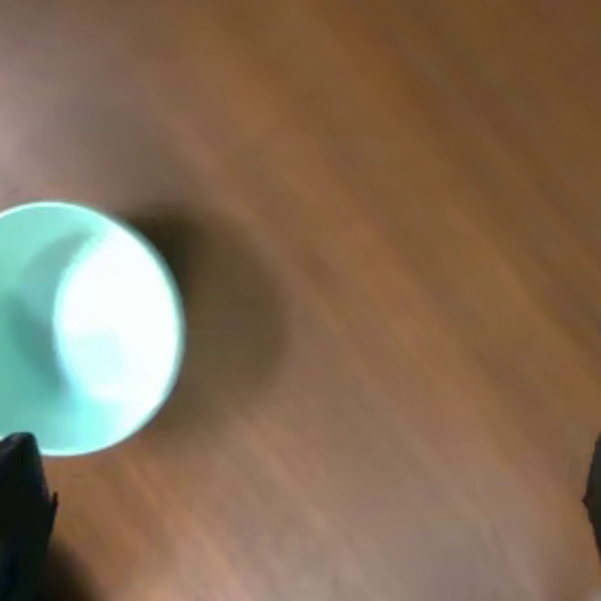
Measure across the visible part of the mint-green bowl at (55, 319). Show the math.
Physical size: about 12.5 cm
Edges: (55, 203), (55, 454)
Size in the image = 454 - 203 = 251 px
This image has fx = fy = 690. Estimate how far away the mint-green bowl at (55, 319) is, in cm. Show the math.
Distance from the camera = focal length * physical size / size in the image = 690 * 12.5 / 251 = 34.4 cm
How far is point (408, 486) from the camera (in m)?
0.367
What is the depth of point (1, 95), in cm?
36.5
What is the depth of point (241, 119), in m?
0.361
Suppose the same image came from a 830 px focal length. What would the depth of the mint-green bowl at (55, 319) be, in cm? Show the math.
Distance from the camera = focal length * physical size / size in the image = 830 * 12.5 / 251 = 41.3 cm
